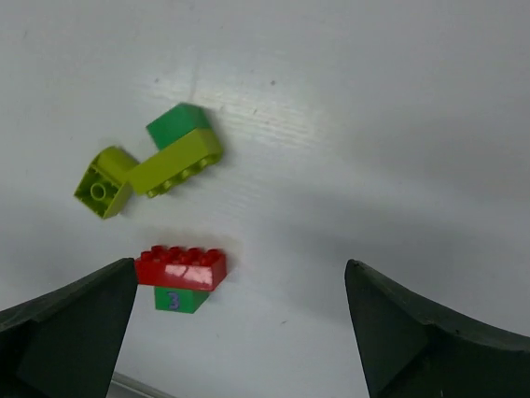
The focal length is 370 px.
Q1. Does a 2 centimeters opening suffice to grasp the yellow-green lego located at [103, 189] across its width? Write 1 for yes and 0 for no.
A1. 0

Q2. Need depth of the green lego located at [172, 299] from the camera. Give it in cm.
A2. 27 centimeters

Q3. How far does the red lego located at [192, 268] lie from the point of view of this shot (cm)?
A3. 26 centimeters

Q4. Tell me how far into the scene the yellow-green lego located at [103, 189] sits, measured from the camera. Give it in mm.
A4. 291 millimeters

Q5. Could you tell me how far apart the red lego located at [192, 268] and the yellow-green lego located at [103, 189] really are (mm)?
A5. 101 millimeters

